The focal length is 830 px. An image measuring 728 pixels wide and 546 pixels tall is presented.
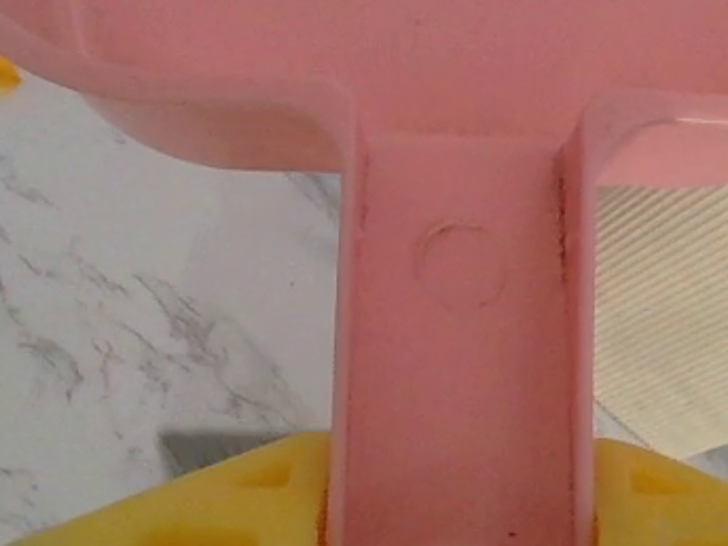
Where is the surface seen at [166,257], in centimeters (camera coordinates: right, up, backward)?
(-8.1, 0.7, -35.5)

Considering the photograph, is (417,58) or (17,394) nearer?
(417,58)

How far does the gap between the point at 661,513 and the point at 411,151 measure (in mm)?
45

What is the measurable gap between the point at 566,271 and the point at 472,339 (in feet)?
0.041

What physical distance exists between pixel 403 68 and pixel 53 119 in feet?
0.875

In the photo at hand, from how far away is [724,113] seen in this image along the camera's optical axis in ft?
0.275

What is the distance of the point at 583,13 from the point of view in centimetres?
12.4

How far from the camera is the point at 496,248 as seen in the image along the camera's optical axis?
3.48 inches

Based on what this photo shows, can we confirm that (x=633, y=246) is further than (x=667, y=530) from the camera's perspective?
Yes

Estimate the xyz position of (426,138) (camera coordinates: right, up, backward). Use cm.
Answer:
(0.7, 1.5, -9.2)

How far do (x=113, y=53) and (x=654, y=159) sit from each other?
0.082m

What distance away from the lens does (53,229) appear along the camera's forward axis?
1.082ft

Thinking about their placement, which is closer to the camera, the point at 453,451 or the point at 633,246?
the point at 453,451

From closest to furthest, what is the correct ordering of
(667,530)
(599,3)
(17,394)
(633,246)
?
(667,530) < (599,3) < (17,394) < (633,246)

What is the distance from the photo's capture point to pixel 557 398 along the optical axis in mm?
85

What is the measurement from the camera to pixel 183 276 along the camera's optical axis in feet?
1.170

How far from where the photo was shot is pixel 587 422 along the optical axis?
8.1cm

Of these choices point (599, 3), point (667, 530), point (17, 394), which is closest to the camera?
point (667, 530)

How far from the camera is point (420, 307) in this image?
87 mm

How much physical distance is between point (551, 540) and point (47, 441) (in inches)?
9.57

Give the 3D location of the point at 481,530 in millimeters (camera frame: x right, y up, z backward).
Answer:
(12, -25, -82)

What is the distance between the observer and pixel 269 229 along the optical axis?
1.314 ft

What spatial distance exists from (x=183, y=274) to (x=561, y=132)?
25.8 cm
